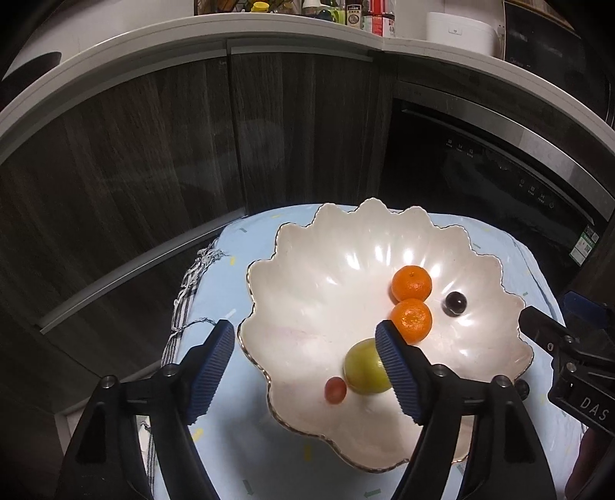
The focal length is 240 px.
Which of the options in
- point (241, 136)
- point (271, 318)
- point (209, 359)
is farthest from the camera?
point (241, 136)

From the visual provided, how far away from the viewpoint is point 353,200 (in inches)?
27.29

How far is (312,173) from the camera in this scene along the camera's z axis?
1.740ft

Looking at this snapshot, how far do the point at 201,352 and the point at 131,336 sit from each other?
552 mm

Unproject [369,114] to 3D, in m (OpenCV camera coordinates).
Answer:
(0.170, -0.385, 0.509)

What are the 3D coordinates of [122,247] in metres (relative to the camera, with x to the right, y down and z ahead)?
(-0.334, -0.027, 0.339)

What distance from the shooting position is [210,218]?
439mm

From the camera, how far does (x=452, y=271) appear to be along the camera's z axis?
0.25m

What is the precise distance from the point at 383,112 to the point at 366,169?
18.3 cm

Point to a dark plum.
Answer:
(455, 303)

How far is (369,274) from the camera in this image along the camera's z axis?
0.28 m

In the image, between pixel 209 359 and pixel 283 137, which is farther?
pixel 283 137

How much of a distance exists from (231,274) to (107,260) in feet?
0.93

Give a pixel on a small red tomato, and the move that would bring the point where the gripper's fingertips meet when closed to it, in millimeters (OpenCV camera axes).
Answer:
[335,390], offset (26, 68, 38)

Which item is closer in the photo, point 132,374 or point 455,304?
point 455,304

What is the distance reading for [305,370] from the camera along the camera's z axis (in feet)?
0.62

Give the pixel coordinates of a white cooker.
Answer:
[459,27]

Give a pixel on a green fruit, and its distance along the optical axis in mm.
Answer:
(361, 367), 161 mm

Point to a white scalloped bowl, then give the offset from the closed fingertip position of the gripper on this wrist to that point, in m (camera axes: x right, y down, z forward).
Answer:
(327,277), offset (0.026, -0.018, 0.132)

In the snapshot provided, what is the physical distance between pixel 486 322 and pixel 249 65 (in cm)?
50.0

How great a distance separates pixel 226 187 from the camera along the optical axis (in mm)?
418

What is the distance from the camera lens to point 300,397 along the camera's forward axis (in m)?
0.15
